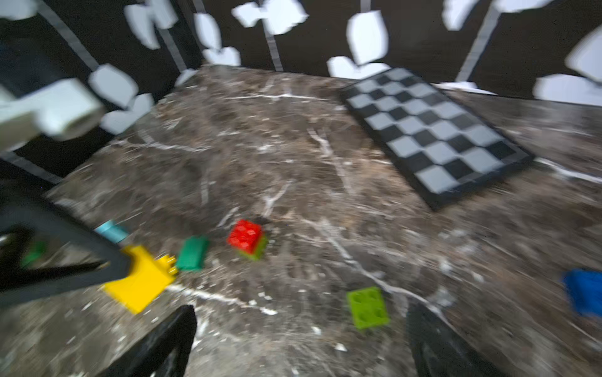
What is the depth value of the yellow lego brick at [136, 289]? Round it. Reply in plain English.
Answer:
That's 19 centimeters.
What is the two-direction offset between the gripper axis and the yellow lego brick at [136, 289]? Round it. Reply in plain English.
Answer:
Move the gripper 14 centimeters left and 7 centimeters down.
